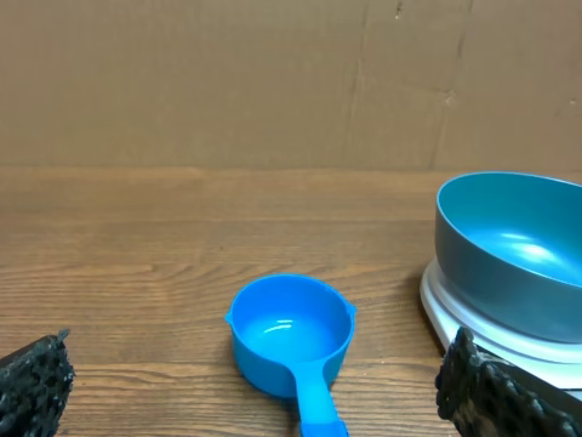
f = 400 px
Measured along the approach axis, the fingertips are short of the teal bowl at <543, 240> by 24.2 centimeters.
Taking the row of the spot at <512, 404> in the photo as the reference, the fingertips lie above it.
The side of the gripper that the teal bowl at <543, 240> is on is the right.
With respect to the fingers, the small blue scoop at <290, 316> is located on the right.
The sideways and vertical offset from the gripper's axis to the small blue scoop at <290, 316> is 2.2 centimeters right and 13.8 centimeters down.
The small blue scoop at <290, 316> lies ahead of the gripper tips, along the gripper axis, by 18.1 centimeters.
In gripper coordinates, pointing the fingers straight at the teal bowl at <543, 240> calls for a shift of 25.7 centimeters right and 10.3 centimeters down.
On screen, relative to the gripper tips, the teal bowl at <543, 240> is higher.
